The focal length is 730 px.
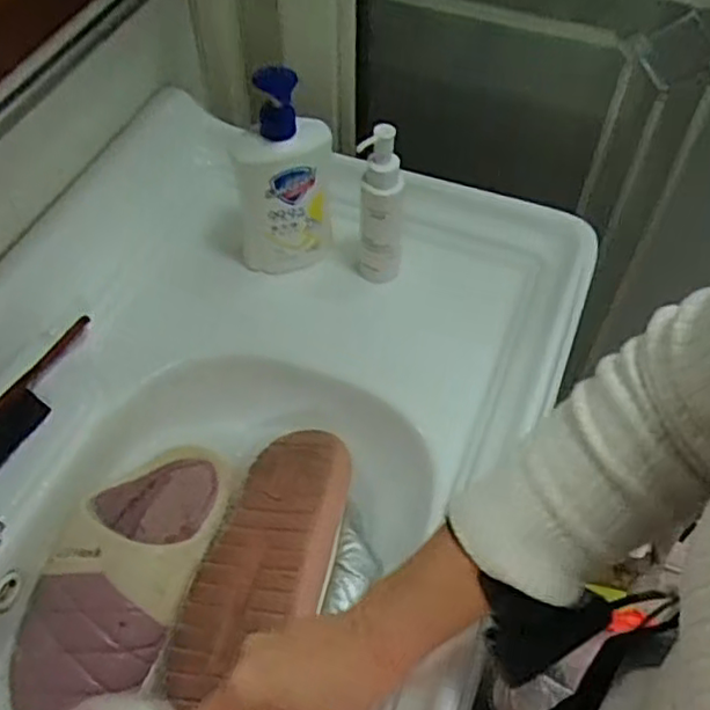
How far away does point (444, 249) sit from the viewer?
2.459 feet

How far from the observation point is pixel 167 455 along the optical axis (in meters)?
0.66

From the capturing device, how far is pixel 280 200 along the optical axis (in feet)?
2.15

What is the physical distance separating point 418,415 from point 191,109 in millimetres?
405

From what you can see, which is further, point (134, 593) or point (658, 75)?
point (658, 75)

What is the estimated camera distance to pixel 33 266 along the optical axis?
0.68 metres

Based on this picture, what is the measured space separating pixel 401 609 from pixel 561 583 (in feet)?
0.28

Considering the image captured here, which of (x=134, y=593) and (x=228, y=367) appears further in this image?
(x=228, y=367)

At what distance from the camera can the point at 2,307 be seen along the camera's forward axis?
658 millimetres

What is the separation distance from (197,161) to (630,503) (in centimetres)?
60.0

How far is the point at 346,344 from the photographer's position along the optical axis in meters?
0.78

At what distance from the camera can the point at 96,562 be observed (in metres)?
0.56

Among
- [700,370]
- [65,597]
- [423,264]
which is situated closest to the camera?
[700,370]

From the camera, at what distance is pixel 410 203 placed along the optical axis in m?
0.74

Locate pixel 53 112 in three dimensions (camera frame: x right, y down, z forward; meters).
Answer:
(-0.286, -0.230, 0.705)

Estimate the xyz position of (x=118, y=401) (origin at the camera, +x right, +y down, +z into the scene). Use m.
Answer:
(-0.208, 0.041, 0.645)

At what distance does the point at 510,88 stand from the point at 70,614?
67.6 centimetres

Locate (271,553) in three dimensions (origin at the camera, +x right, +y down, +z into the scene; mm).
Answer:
(-66, 157, 576)

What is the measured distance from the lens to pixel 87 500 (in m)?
0.60

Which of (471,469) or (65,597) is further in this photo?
(471,469)

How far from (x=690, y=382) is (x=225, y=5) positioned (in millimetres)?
668

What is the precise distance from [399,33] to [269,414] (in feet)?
1.43

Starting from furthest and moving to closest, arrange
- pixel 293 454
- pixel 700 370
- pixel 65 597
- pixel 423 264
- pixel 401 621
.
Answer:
pixel 423 264 → pixel 293 454 → pixel 65 597 → pixel 401 621 → pixel 700 370
